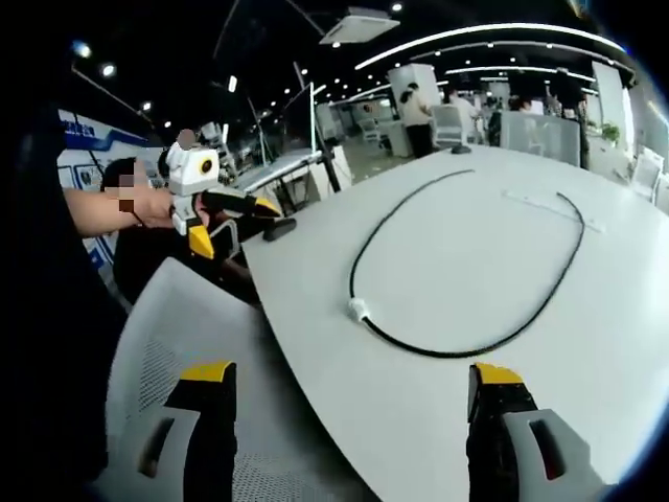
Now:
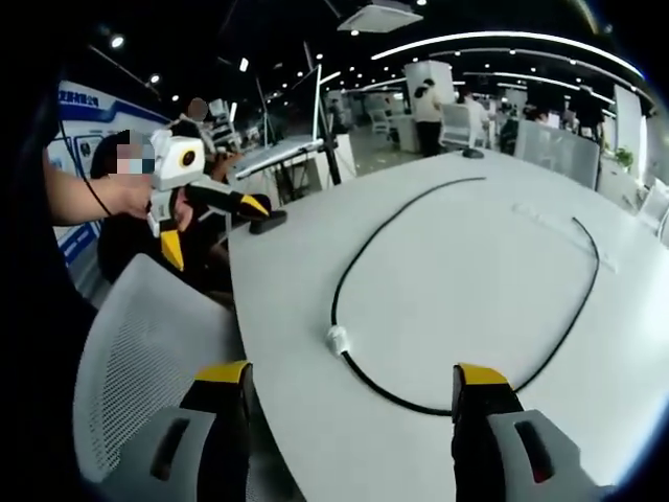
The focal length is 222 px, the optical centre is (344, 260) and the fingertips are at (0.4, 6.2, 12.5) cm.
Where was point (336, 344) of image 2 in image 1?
[357, 313]
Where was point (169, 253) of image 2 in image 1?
[199, 245]
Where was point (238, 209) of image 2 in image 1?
[253, 211]
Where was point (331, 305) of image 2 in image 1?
[349, 283]
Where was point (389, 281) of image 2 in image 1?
[396, 261]
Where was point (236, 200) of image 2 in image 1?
[251, 203]
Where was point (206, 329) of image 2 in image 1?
[234, 325]
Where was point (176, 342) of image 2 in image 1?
[207, 335]
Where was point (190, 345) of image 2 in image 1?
[221, 338]
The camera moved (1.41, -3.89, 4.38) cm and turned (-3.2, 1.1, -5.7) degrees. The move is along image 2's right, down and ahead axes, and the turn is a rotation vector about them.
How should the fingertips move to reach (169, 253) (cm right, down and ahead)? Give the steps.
Same point in image 1: (199, 245)
Lens distortion: too large to triangulate
Depth by eye ≈ 16.0 cm
Right of the camera ≈ -16.3 cm
Down from the camera ≈ -0.6 cm
From the fingertips = (right, down, depth) - fingertips = (-16.3, -0.6, 16.0) - (0.4, 6.2, 12.5) = (-16.7, -6.8, 3.5) cm
Between the fingers? no
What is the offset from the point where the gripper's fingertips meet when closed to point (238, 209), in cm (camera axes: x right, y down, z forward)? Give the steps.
Same point in image 1: (253, 211)
Lens distortion: too large to triangulate
Depth by eye ≈ 28.8 cm
Right of the camera ≈ -15.2 cm
Down from the camera ≈ -7.3 cm
From the fingertips = (right, down, depth) - fingertips = (-15.2, -7.3, 28.8) - (0.4, 6.2, 12.5) = (-15.6, -13.5, 16.3) cm
Between the fingers? no
